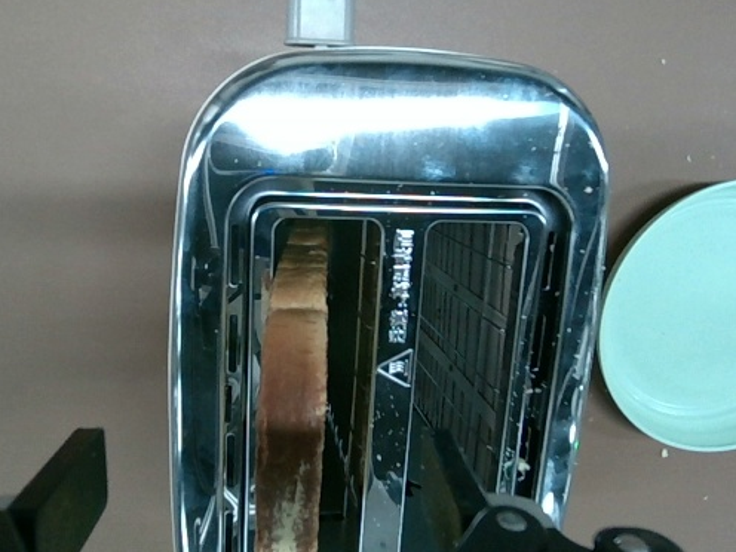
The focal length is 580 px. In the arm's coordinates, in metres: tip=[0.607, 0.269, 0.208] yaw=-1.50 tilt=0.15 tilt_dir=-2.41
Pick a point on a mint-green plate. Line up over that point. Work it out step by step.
Mint-green plate: pixel (687, 304)
Where the gripper would land: (265, 443)
Offset right in the picture ~ 0.308 m
Offset up in the picture ~ -0.050 m (measured in the arm's xy plane; from this camera angle, the point appears above the landing spot)
Picture right, in the arm's axes = (cos(yaw), sin(yaw)) = (cos(-1.50), sin(-1.50)) = (0.071, -0.997)
Picture up, in the arm's axes = (-sin(yaw), cos(yaw)) = (0.997, 0.071)
Move = offset right * picture right + offset up * picture up = 0.308 * (0.071, -0.997) + (-0.050) * (0.997, 0.071) = (-0.028, -0.311) m
Goal = tip + move = (0.607, 0.269) + (-0.028, -0.311) = (0.579, -0.042) m
Distance to move = sqrt((-0.028)**2 + (-0.311)**2) = 0.312 m
Lined up before moving (within 0.02 m)? 0.312 >= 0.02, so no
